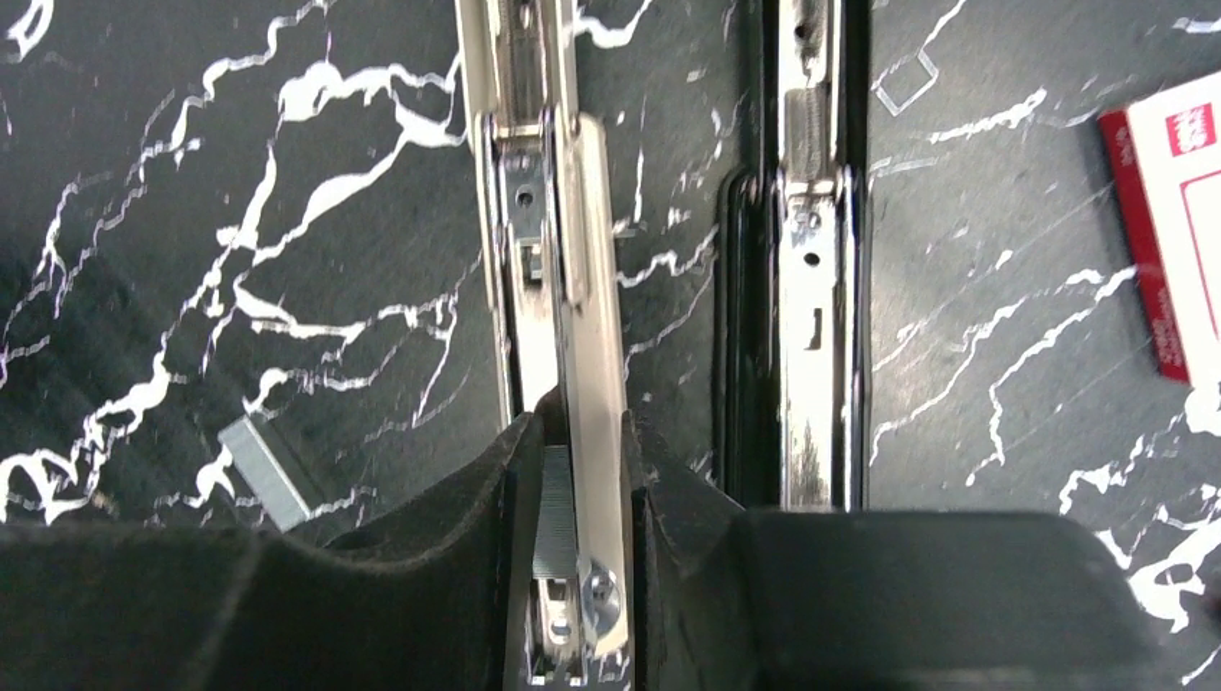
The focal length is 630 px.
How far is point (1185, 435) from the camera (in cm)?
15.8
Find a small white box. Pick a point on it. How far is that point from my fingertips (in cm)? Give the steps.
Where the fingertips would meet: at (578, 426), depth ≈ 14.9 cm
Small white box: at (1159, 133), depth ≈ 13.8 cm
Ahead = object depth − fingertip depth = 13.8 − 14.9 = -1.1 cm
Right of the fingertips ≈ 13.0 cm
Down from the fingertips ≈ -6.6 cm
Distance = √(ahead² + right² + down²) = √((-1.1)² + 13.0² + (-6.6)²) = 14.6 cm
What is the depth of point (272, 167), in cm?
17.9
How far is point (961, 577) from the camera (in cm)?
3.2
